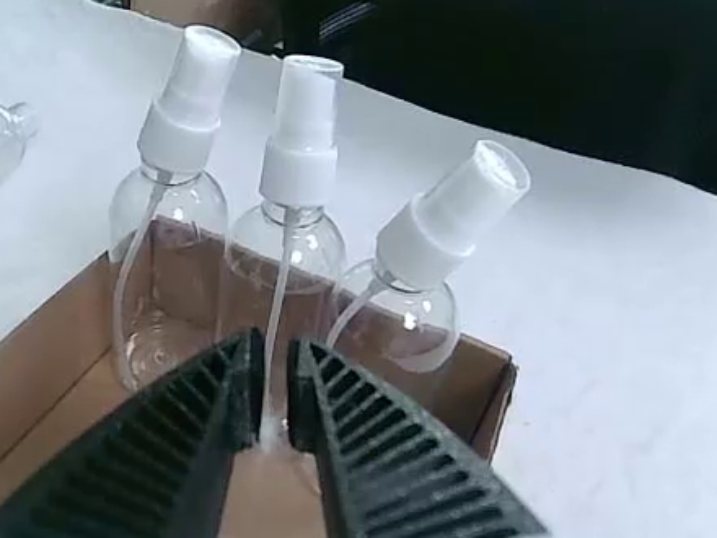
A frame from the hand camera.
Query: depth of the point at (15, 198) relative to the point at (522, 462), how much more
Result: Depth difference is 67 mm.
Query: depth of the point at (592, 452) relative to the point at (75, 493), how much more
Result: Depth difference is 219 mm.
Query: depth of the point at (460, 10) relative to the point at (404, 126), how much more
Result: Depth difference is 76 mm.
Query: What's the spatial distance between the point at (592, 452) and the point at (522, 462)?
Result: Straight line: 31 mm.
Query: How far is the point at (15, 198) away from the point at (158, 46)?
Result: It comes to 191 mm.
